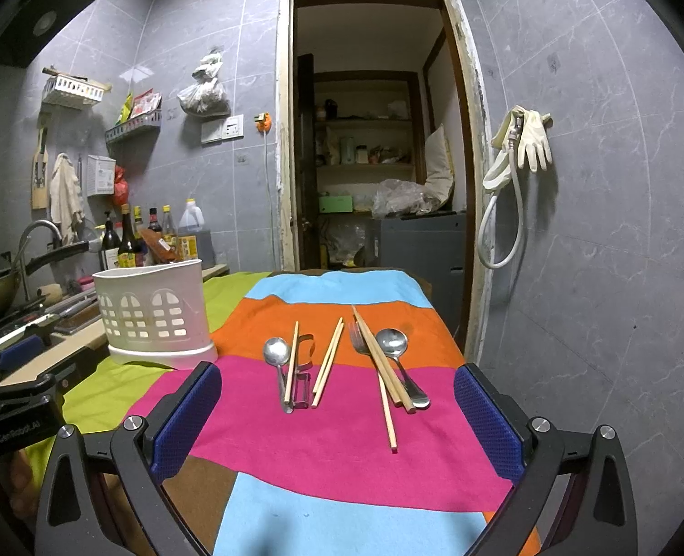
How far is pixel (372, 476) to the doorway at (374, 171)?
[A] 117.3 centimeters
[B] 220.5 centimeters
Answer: [B] 220.5 centimeters
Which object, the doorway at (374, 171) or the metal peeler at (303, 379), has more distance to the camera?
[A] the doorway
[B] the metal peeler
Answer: [A] the doorway
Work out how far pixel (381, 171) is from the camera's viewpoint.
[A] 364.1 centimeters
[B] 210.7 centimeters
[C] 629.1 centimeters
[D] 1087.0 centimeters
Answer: [B] 210.7 centimeters
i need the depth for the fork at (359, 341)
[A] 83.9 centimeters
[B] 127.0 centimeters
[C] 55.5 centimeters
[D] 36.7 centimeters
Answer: [D] 36.7 centimeters
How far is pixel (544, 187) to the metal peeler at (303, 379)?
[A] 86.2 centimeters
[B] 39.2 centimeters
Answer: [A] 86.2 centimeters
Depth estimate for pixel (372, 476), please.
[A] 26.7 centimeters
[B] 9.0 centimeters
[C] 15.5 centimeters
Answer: [C] 15.5 centimeters
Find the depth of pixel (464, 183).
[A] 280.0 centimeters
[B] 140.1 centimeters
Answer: [B] 140.1 centimeters
